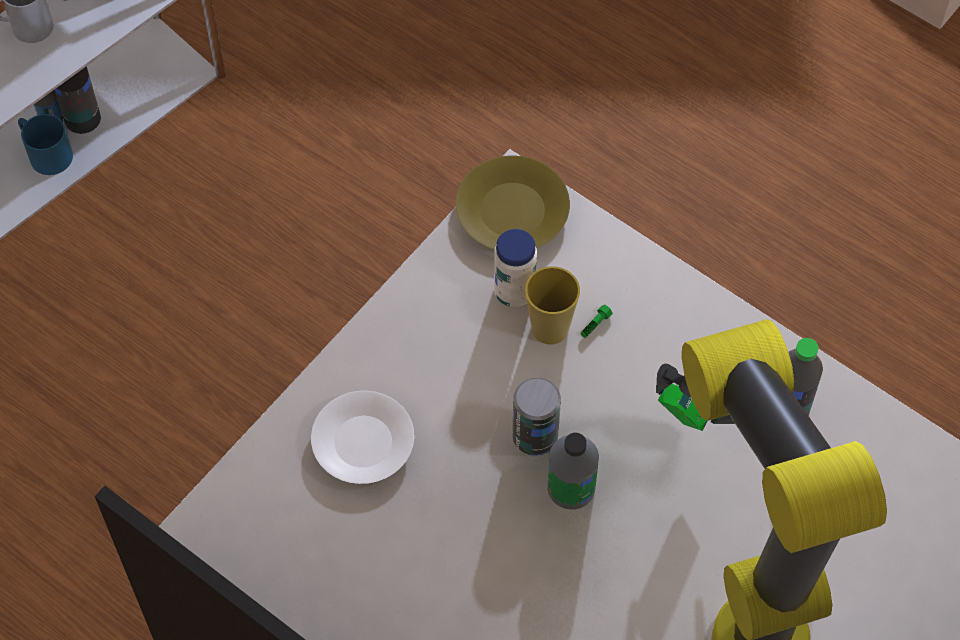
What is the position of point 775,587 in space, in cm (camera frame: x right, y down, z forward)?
(36.1, 32.7, 245.9)

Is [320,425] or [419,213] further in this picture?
[419,213]

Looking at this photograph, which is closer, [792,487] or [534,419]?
[792,487]

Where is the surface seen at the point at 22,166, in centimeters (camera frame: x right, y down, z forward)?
(-94.8, -31.8, 417.2)

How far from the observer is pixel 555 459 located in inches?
108.34

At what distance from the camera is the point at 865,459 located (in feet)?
7.323

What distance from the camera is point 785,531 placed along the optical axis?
225.3 cm

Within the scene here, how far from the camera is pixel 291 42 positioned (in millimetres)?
4336

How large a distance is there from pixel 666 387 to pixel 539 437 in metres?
0.218

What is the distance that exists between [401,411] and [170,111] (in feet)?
5.133

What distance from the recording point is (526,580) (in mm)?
2785

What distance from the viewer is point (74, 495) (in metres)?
3.819

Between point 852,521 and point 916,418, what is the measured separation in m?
0.719

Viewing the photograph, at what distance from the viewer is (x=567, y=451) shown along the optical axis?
272.6 centimetres

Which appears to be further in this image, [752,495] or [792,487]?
[752,495]

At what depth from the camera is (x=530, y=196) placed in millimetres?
3086

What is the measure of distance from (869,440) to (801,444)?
0.637 metres
